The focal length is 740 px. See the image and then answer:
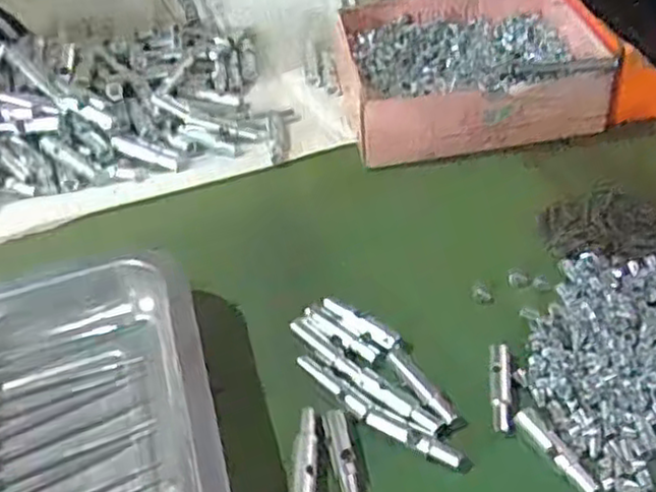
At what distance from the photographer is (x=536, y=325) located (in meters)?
0.402

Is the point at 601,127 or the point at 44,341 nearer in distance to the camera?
the point at 44,341

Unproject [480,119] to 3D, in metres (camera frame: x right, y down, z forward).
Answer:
(0.102, -0.084, 0.484)

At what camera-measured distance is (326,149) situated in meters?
0.523

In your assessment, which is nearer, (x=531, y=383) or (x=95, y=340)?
(x=531, y=383)

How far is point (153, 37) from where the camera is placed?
2.029 feet

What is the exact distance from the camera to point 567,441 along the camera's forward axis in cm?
35.3

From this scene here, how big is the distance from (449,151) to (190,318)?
221 mm

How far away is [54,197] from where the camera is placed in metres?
0.511

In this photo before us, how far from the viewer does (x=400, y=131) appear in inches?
19.26

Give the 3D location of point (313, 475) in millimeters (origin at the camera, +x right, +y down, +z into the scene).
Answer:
(-6, 108, 349)

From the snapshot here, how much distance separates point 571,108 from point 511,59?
0.071 meters

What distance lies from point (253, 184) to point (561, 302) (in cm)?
22.5

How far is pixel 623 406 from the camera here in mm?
361

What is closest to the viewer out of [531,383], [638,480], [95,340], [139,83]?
[638,480]

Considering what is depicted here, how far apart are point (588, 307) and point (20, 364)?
0.312 metres

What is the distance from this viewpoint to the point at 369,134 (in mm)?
487

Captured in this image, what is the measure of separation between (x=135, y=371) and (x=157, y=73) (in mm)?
270

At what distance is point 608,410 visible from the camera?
361 millimetres

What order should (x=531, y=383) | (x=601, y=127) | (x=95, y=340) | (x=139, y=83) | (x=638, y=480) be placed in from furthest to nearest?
(x=139, y=83), (x=601, y=127), (x=95, y=340), (x=531, y=383), (x=638, y=480)

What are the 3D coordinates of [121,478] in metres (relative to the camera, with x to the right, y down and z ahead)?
(-0.099, 0.112, 0.363)

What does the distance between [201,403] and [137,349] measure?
8.1 cm

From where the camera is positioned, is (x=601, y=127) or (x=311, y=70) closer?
(x=601, y=127)
